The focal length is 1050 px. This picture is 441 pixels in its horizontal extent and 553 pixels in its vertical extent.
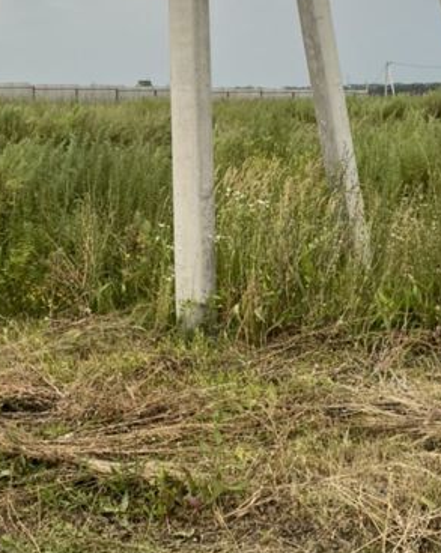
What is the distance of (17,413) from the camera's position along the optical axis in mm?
4855

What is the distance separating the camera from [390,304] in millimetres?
5553

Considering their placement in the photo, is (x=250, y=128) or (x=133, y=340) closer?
(x=133, y=340)

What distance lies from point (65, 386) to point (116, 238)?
6.26ft

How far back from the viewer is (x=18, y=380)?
203 inches

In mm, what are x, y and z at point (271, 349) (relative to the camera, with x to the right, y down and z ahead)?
(263, 367, 5422)

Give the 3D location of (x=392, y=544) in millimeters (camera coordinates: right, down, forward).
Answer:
(561, 870, 3519)

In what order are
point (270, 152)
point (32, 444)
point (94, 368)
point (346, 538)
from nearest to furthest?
point (346, 538), point (32, 444), point (94, 368), point (270, 152)

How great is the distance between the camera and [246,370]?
16.8 feet

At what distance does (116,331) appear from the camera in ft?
19.2

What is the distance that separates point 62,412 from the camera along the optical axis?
4768 mm

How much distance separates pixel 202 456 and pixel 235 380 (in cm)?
78

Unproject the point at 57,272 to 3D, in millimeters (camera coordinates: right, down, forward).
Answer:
(-995, -29, 6513)

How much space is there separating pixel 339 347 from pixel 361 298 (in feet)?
1.34

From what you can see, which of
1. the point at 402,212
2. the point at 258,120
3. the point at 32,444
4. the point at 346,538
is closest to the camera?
the point at 346,538

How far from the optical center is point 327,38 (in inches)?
251

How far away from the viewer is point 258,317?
5585mm

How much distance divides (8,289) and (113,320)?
3.12ft

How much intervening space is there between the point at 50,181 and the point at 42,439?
3615mm

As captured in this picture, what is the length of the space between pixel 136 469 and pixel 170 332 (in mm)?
1756

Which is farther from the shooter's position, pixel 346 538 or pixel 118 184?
pixel 118 184

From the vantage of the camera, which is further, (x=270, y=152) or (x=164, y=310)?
(x=270, y=152)

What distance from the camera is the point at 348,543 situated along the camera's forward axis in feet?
11.6
